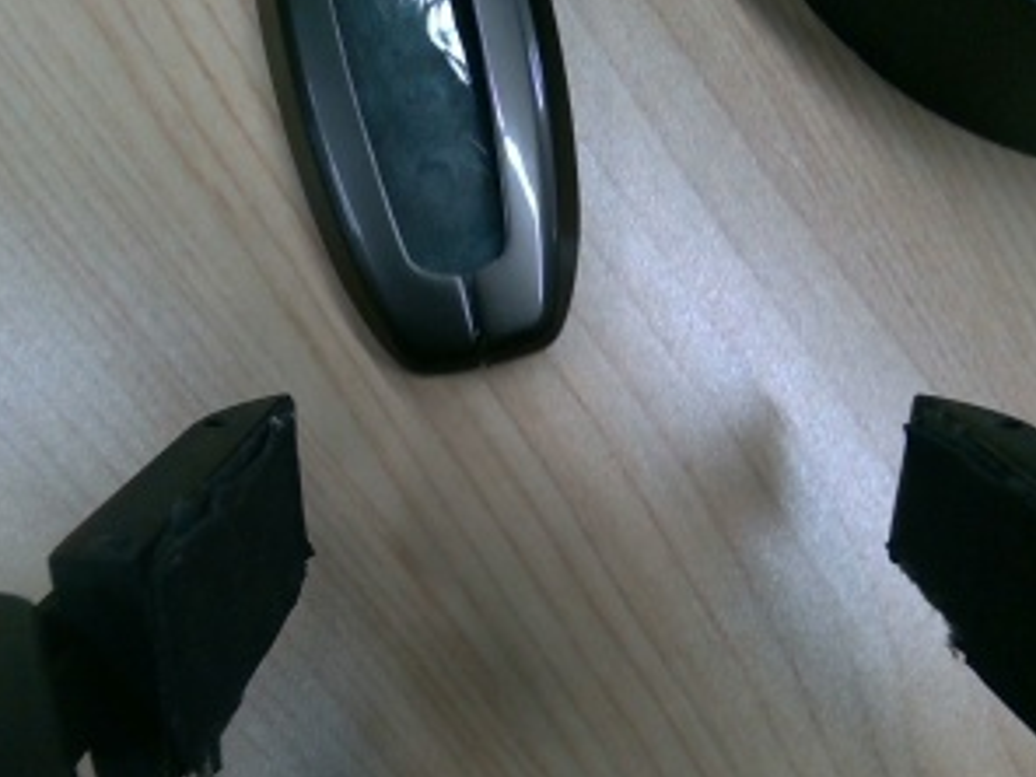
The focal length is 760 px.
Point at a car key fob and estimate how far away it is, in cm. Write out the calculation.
Pixel: (428, 145)
Edges: (301, 179), (572, 140)
Span in pixels = sqrt((572 - 301)^2 + (179 - 140)^2) = 274 px
Actual span: about 3.8 cm
Distance = focal length * actual span / span in pixels = 760 * 3.8 / 274 = 10.5 cm
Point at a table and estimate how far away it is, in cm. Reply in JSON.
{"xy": [1, 236], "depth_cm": 11.9}
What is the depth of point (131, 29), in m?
0.12
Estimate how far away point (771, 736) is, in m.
0.12
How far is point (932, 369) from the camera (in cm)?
12.3
